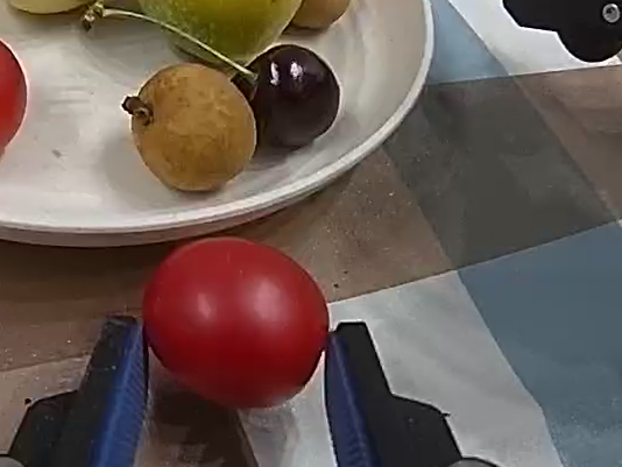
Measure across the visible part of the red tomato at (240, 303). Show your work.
Physical span ≈ 2.9 cm
Endpoints: (201, 398), (265, 245)
Span in pixels = √((265 - 201)² + (398 - 245)²) = 166 px
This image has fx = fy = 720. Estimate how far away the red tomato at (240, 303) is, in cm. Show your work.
Distance from the camera = focal length × physical span / span in pixels = 720 × 2.9 / 166 = 12.6 cm
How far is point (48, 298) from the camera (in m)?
0.155
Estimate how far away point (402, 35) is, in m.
0.215
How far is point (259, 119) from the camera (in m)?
0.179
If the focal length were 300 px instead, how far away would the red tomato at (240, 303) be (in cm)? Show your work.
Distance from the camera = focal length × physical span / span in pixels = 300 × 2.9 / 166 = 5.2 cm
